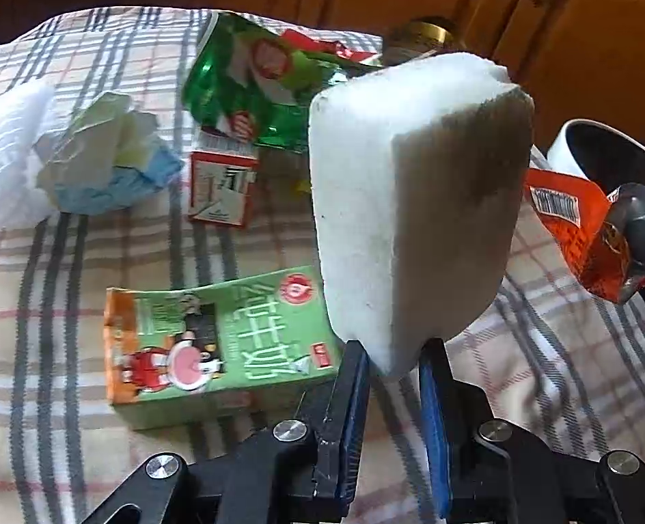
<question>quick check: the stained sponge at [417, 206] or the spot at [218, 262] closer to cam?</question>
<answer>the stained sponge at [417, 206]</answer>
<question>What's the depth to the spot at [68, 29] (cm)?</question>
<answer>roughly 45cm</answer>
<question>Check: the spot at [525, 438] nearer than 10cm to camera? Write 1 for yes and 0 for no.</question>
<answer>1</answer>
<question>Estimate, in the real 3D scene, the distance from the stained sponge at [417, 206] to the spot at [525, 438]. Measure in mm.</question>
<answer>roughly 49mm</answer>
